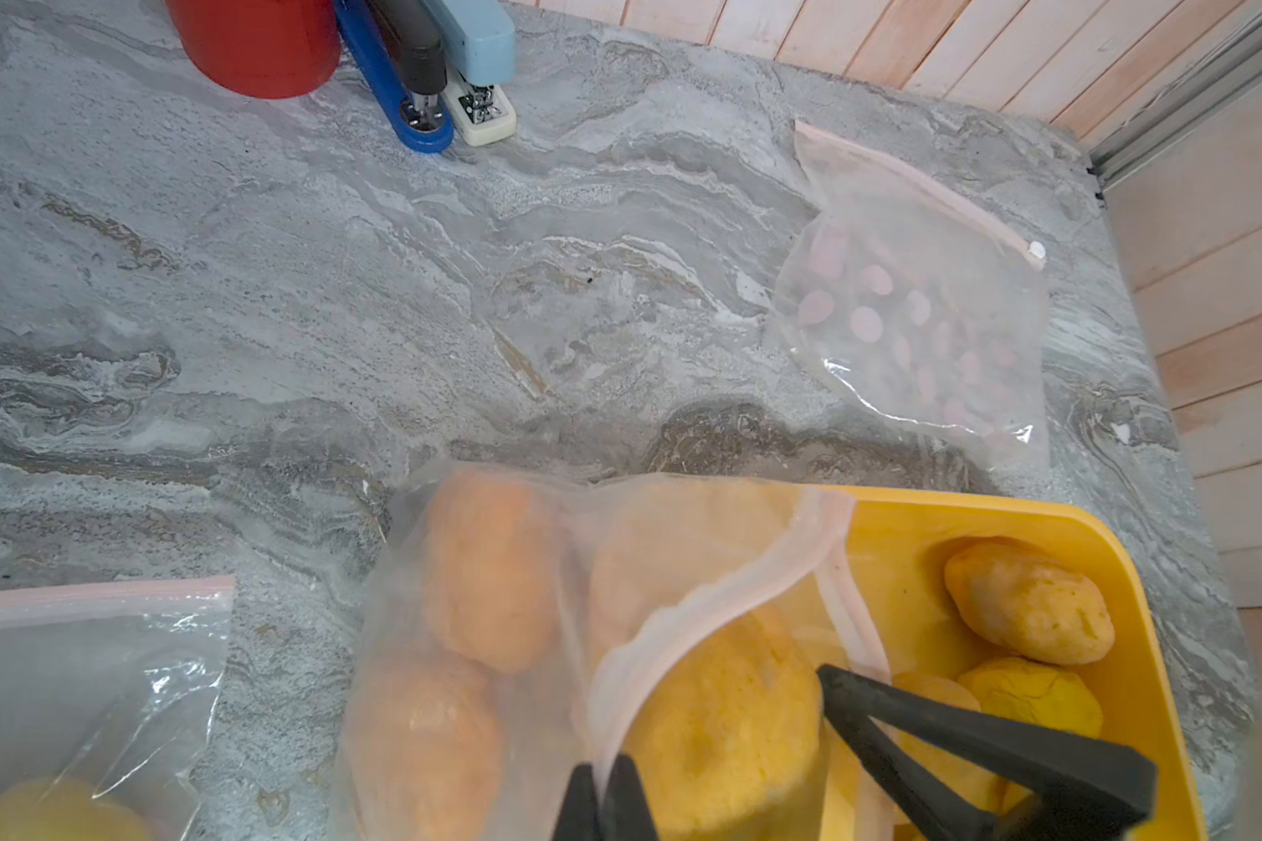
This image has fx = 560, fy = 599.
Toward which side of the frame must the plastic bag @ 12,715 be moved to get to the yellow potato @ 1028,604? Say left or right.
right
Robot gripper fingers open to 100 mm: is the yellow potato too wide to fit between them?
no
